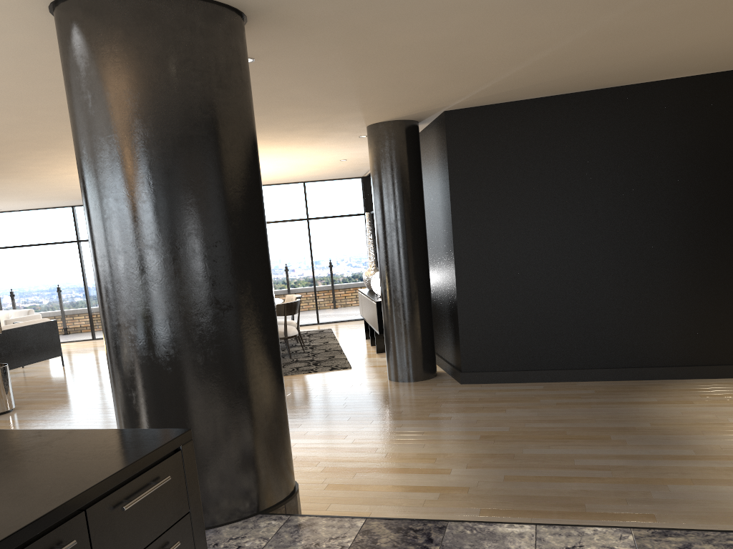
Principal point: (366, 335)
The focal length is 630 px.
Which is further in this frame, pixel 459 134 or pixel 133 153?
pixel 459 134

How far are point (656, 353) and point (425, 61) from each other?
11.6 ft

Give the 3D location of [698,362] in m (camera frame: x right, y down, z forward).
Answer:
(3.11, 0.26, 5.92)

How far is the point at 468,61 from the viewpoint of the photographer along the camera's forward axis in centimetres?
441

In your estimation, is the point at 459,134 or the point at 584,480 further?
the point at 459,134

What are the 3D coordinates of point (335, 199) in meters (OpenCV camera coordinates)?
(-0.59, -2.59, 12.04)

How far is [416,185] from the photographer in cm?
659

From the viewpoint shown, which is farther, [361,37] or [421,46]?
[421,46]

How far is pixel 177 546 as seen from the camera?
1.74 metres

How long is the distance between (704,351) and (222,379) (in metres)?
4.76

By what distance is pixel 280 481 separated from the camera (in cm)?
339

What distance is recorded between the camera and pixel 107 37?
2.77 m

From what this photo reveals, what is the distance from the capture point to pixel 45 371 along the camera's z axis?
9.69 metres

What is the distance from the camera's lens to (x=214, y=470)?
313cm

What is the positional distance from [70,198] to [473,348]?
830cm

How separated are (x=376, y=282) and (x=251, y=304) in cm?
542

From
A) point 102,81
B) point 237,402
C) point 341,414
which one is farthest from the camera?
point 341,414

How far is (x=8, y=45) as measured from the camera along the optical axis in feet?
10.8

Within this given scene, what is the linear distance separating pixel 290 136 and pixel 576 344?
146 inches

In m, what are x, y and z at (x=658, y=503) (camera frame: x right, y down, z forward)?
(1.60, 0.93, 3.47)

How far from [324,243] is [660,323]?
7.33 meters

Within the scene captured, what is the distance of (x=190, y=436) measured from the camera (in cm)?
187

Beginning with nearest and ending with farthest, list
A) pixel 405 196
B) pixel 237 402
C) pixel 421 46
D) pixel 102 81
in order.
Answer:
pixel 102 81 → pixel 237 402 → pixel 421 46 → pixel 405 196
